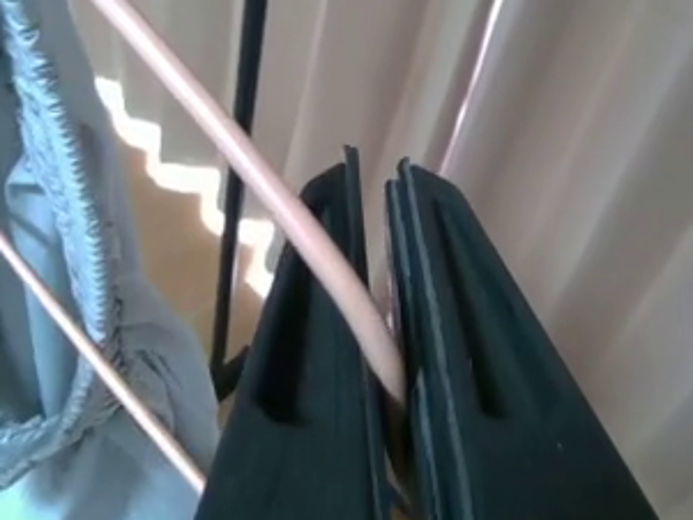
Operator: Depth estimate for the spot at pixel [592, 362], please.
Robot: 0.990 m.
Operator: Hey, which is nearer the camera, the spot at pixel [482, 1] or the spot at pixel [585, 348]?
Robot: The spot at pixel [482, 1].
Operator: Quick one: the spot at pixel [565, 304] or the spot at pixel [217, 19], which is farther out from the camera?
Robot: The spot at pixel [217, 19].
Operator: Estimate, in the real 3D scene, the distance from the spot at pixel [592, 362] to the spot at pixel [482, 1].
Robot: 0.485 m.
